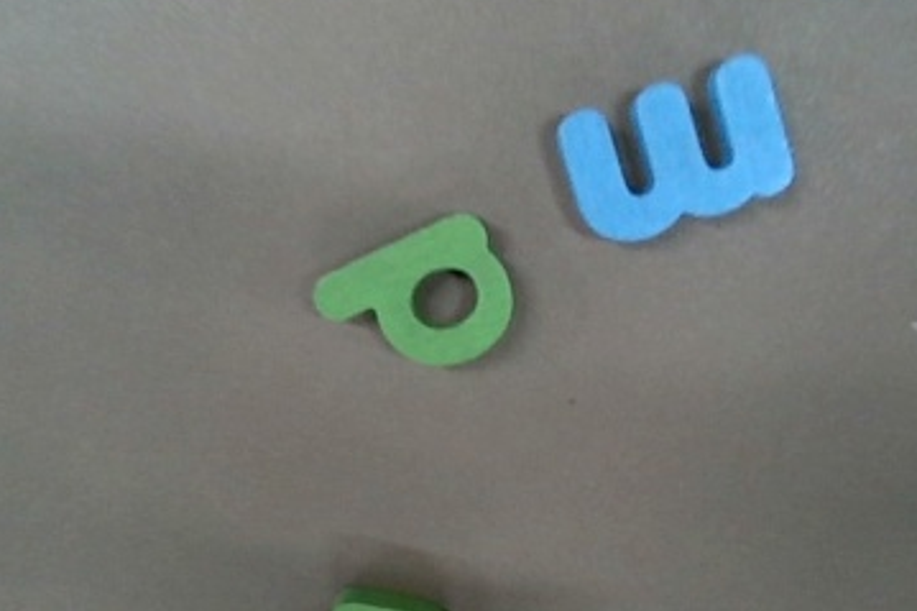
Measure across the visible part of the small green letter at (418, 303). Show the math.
Real span ≈ 2.3 cm
Edges: (390, 243), (446, 363)
Apparent span = √((446 - 390)² + (363 - 243)²) = 132 px
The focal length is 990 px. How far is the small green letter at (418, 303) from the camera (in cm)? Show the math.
Depth = focal length · real span / apparent span = 990 · 2.3 / 132 = 17.2 cm
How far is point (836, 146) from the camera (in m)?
0.17
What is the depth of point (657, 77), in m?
0.17
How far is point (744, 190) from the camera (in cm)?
16.7
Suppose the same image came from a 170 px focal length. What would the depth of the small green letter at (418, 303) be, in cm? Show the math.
Depth = focal length · real span / apparent span = 170 · 2.3 / 132 = 3.0 cm
